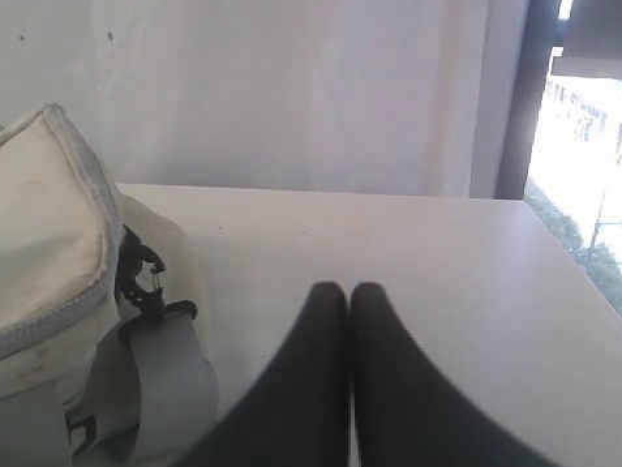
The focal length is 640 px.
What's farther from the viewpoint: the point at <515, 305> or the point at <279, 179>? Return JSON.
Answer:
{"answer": "point at <279, 179>"}
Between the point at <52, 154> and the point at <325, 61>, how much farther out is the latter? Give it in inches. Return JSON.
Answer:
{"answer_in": 11.8}
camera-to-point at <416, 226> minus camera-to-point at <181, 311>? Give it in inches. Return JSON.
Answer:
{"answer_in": 9.8}
